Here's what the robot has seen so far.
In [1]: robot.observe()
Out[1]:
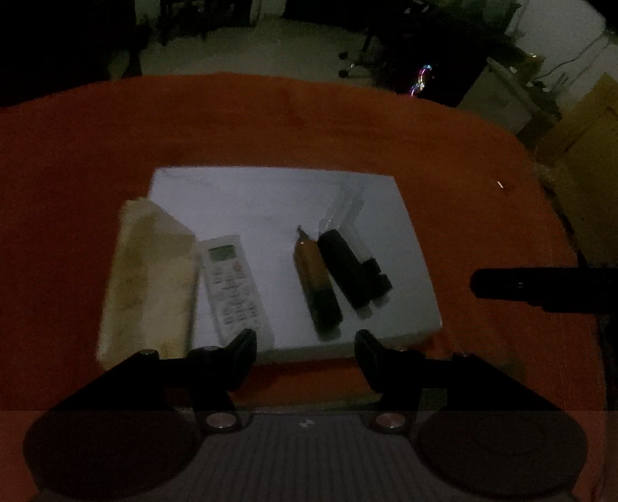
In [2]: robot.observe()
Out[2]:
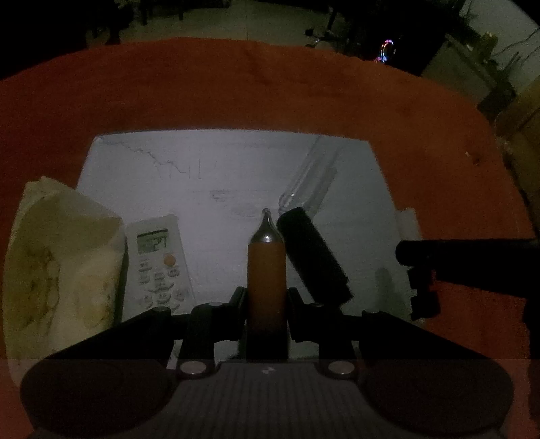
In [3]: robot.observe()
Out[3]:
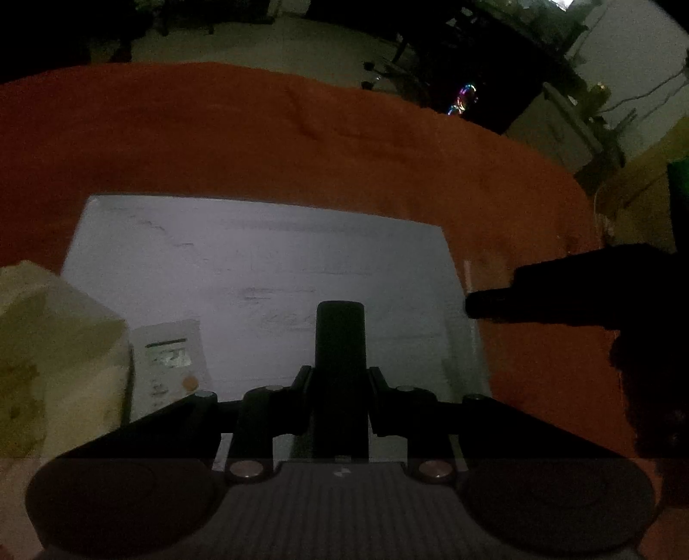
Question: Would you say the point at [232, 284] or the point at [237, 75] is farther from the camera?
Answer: point at [237, 75]

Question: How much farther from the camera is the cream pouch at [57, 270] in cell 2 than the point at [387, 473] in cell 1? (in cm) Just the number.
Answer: 9.2

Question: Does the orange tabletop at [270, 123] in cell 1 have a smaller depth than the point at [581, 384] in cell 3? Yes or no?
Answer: No.

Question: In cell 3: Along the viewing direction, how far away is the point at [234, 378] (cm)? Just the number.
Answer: 19.8

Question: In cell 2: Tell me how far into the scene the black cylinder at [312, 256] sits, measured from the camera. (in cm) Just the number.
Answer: 20.4

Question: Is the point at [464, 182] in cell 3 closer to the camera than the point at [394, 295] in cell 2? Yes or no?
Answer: No.

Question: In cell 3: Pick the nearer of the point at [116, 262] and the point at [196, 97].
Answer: point at [116, 262]

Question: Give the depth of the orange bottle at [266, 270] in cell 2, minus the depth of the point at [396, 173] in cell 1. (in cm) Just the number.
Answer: -33.5

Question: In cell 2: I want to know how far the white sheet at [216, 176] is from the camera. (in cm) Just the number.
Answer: 24.0

